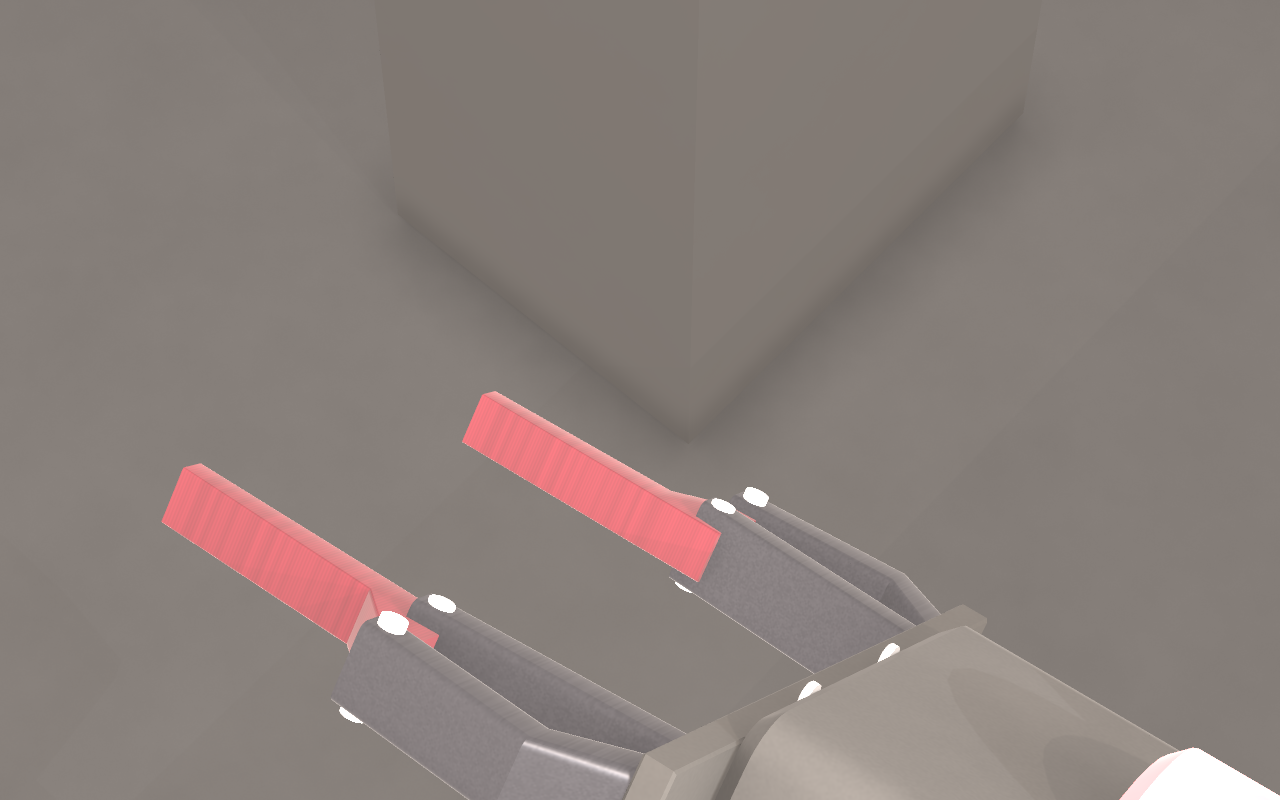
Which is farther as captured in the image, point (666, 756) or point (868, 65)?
point (868, 65)

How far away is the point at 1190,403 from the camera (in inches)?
73.05

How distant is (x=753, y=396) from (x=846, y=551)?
1.185 metres

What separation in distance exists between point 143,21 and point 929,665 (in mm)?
1416

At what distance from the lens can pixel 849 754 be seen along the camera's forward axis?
1.830ft

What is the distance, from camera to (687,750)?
1.803 ft

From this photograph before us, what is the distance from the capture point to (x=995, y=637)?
179.4cm

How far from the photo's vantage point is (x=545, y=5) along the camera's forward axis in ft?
5.274

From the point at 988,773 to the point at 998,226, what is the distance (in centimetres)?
134.7

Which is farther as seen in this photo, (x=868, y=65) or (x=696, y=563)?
(x=868, y=65)

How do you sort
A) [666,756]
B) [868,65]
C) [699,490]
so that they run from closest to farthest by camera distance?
[666,756] → [868,65] → [699,490]

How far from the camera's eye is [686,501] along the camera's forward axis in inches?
26.33

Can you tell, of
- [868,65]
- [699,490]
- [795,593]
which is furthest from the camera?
[699,490]

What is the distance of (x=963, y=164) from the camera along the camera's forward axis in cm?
190.8

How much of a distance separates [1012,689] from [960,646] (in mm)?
14

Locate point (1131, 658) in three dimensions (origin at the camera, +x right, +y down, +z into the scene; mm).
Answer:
(237, 125, 1788)

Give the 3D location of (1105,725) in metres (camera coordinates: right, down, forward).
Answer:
(0.077, 0.054, 0.614)

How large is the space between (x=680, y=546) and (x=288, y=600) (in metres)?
0.105

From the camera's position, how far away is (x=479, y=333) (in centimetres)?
187.5

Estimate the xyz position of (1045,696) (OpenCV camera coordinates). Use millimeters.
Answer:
(67, 49, 615)

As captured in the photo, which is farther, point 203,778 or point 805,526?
point 203,778

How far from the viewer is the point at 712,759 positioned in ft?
1.814

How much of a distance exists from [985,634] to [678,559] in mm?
1145
